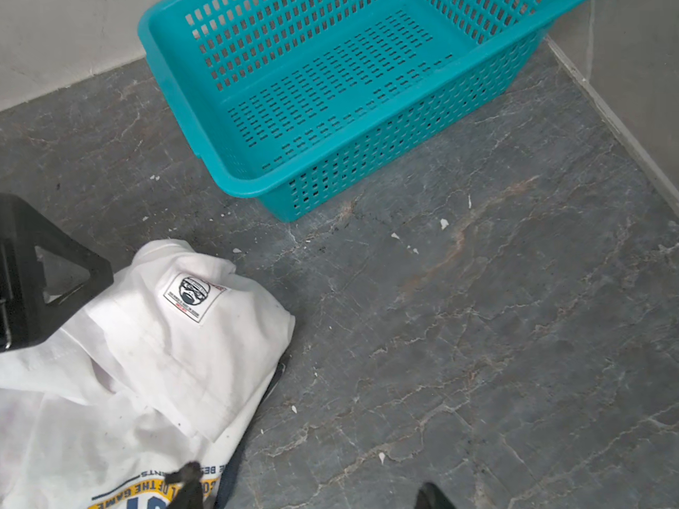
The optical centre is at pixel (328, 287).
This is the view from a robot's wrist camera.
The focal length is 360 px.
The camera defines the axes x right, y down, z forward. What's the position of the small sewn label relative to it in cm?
(-8.8, -0.1, 25.3)

